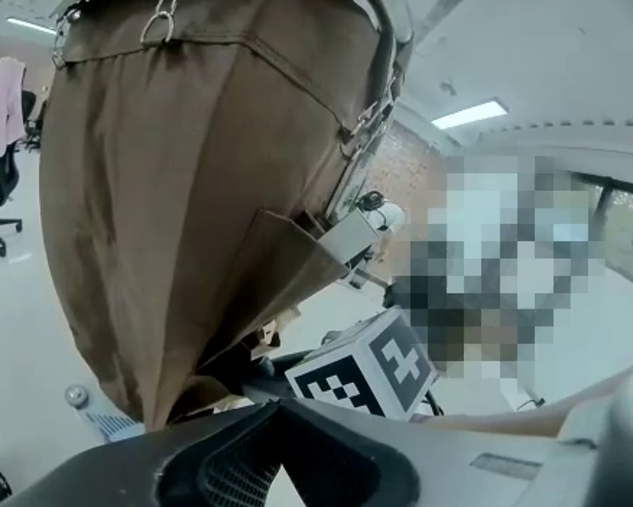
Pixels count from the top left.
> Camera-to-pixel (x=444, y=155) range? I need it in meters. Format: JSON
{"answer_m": 3.16}
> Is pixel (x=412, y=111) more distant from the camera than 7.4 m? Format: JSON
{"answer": false}
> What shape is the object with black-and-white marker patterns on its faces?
A cube.
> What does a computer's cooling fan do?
It moves air through the computer to carry heat away from its components.
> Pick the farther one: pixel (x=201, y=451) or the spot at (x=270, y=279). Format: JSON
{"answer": "spot at (x=270, y=279)"}
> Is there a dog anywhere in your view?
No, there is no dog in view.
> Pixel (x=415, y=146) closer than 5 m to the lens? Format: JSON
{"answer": true}
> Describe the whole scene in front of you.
A large piece of brown fabric with metal rings and chain hangs close to the camera, above the dark gripper fingers. Behind it is a bright indoor room with a pale floor, a brick wall, ceiling lights and windows. Part of the right side has been pixelated, so what is there can't be made out.
